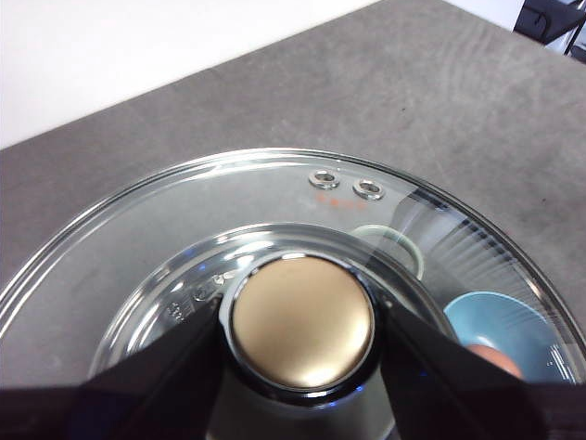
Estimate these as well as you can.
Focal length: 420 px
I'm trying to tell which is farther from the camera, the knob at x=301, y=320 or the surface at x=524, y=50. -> That would be the surface at x=524, y=50.
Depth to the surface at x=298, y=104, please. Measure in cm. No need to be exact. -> Estimated at 67 cm.
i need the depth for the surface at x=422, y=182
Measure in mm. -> Depth: 204 mm.
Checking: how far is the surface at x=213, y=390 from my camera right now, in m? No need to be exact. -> Approximately 0.11 m.
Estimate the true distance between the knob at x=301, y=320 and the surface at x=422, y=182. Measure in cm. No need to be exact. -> roughly 12 cm
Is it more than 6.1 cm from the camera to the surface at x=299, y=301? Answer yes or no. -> Yes.
